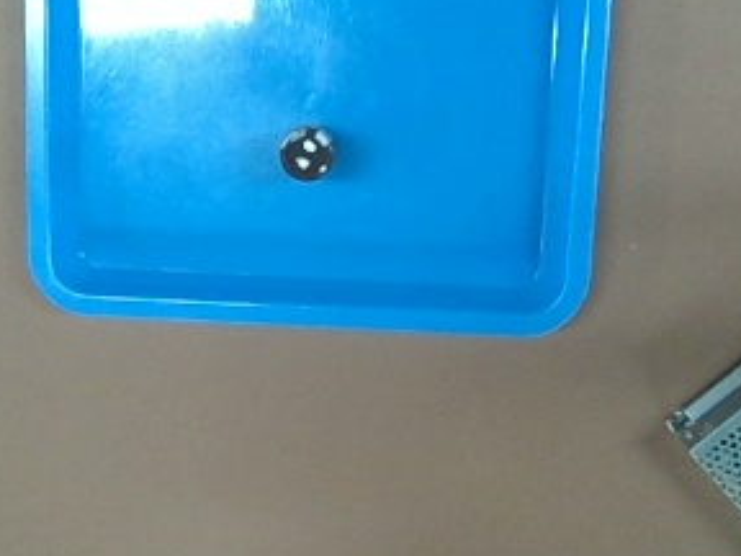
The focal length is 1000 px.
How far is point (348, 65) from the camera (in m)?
0.598
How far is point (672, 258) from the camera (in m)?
0.607
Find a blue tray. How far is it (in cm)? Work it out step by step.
Position in the image: (315, 81)
Edge pixels: (28, 92), (600, 102)
Size in pixels = sqrt((600 - 28)**2 + (102 - 92)**2) = 572 px
True size ~ 33.1 cm
Distance = focal length * true size / size in pixels = 1000 * 33.1 / 572 = 57.9 cm
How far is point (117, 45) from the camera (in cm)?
60.3
